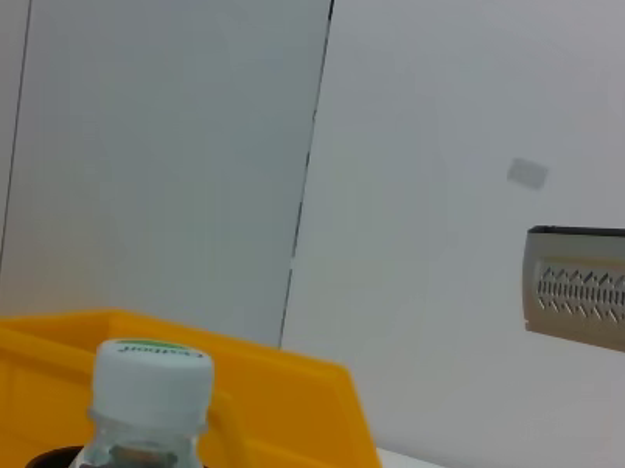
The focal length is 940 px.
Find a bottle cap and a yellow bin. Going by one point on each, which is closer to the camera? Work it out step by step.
Bottle cap: at (150, 384), depth ≈ 23.4 cm
Yellow bin: at (288, 436), depth ≈ 58.9 cm
Depths: 23.4 < 58.9
Answer: bottle cap
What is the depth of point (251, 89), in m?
0.79
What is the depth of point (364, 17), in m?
0.86
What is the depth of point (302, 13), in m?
0.84
